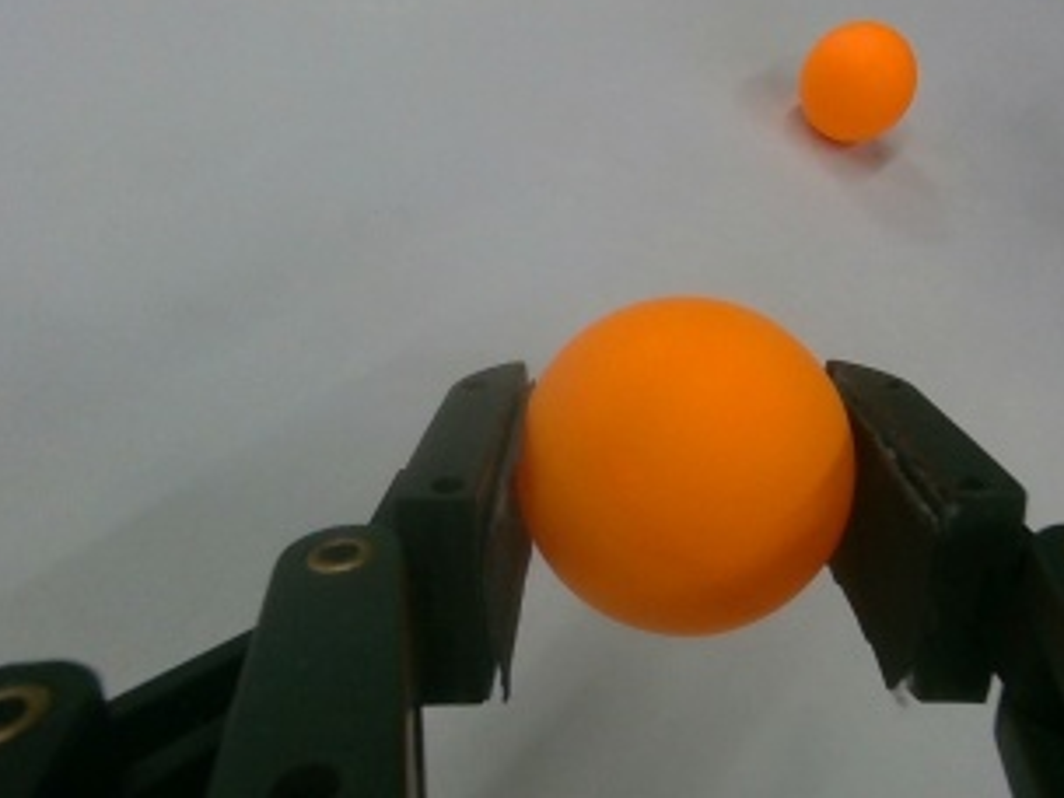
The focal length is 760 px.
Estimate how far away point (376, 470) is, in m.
0.17
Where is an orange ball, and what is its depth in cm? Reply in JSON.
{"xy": [855, 82], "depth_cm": 25.3}
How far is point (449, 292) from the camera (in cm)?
19.9
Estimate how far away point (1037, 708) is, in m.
0.07
